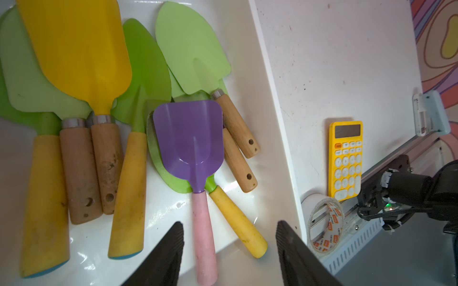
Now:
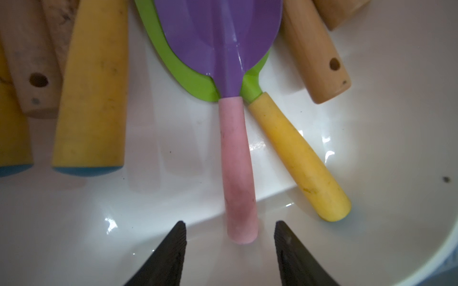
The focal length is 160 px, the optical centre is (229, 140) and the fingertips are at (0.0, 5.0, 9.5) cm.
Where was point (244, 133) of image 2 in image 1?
[207, 212]
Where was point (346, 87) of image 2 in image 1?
[255, 186]
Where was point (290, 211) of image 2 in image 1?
[237, 255]
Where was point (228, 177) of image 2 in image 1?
[199, 241]
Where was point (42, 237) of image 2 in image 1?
out of view
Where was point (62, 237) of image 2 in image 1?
out of view
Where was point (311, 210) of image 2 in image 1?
[248, 252]
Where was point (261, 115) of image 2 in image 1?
[216, 200]
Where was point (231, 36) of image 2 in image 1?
[199, 161]
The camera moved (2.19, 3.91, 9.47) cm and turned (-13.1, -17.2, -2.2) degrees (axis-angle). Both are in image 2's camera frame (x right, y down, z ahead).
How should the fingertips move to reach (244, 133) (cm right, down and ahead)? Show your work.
Same point in image 1: (207, 212)
Lens distortion: small, but non-square pixels can throw off triangulation
Depth ~ 10.7 cm
Right of the camera = (x - centre x) * depth / focal length = (244 - 229) * 10.7 / 160 = 1.0 cm
Down from the camera = (y - centre y) * depth / focal length = (133 - 140) * 10.7 / 160 = -0.5 cm
From the fingertips = (right, down, depth) - fingertips = (1.0, -0.5, 10.7) - (0.0, 5.0, 9.5) = (1.0, -5.5, 1.2) cm
Would closing now pinch that exact spot? no
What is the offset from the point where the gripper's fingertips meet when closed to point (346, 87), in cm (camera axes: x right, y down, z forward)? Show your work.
Same point in image 1: (255, 186)
Lens distortion: small, but non-square pixels can throw off triangulation
Depth ~ 8.9 cm
Right of the camera ~ 6.5 cm
Down from the camera ~ -2.8 cm
From the fingertips = (right, down, depth) - fingertips = (6.5, -2.8, 8.9) - (0.0, 5.0, 9.5) = (6.5, -7.8, -0.6) cm
Would closing now pinch that exact spot? no
